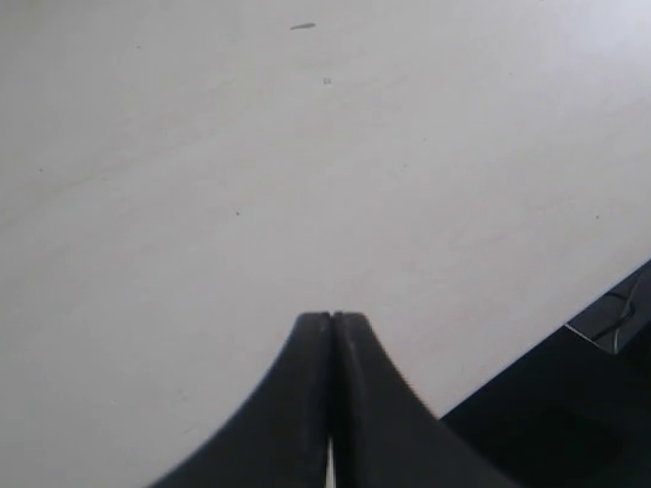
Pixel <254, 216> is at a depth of 305 millimeters.
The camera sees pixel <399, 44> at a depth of 330 millimeters.
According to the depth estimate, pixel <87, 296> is 285 millimeters from the camera.
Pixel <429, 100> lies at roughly 333 millimeters from the camera.
